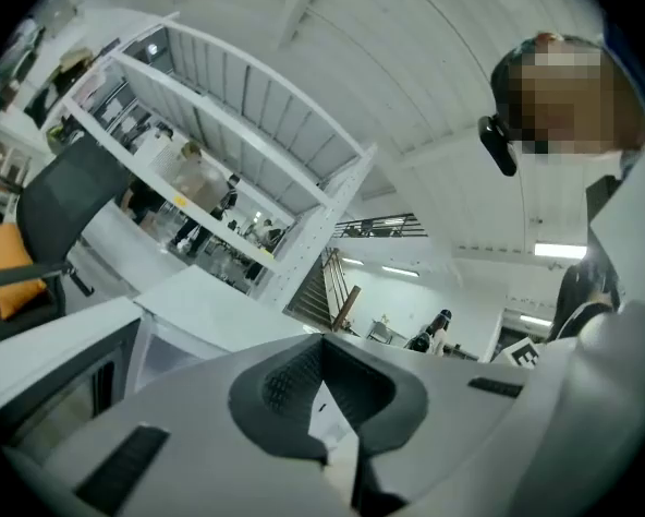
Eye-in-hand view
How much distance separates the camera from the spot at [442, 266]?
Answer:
11.1 ft.
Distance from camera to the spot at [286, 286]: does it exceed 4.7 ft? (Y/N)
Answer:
N.
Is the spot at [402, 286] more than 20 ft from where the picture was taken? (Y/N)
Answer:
N.
